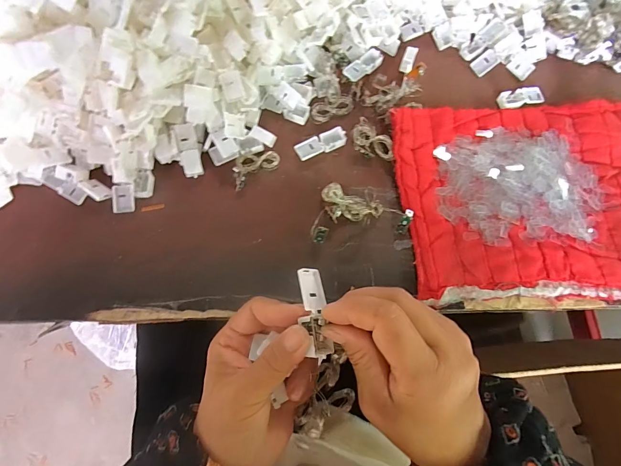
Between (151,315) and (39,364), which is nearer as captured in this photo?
(151,315)

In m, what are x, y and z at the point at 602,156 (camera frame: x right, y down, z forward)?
(0.328, -0.086, 0.385)

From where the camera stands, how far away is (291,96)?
0.380 metres

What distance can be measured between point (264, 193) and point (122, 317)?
0.592 feet

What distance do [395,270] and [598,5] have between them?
449 millimetres

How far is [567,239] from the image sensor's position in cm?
35.3

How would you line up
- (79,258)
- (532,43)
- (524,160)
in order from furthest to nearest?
1. (532,43)
2. (524,160)
3. (79,258)

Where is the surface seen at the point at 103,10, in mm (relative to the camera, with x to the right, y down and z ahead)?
(-183, -197, 303)

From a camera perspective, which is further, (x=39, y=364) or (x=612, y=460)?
(x=39, y=364)

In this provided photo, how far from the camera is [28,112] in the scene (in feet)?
1.020

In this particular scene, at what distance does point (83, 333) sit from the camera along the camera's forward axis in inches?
34.63

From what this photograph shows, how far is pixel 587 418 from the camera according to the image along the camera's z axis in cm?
86.0

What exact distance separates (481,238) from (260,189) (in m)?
0.235

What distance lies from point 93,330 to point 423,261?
0.897 m

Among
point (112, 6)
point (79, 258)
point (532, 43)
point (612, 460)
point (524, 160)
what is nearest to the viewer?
point (112, 6)

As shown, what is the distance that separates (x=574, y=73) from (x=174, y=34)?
469 millimetres

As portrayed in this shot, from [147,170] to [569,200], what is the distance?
439 millimetres

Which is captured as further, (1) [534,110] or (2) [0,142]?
(1) [534,110]

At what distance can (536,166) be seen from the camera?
0.364 m

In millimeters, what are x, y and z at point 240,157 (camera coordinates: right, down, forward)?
(-75, -80, 365)

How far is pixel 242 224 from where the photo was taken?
1.159 feet

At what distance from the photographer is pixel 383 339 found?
18.1cm

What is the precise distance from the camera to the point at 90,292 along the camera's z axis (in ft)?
1.083
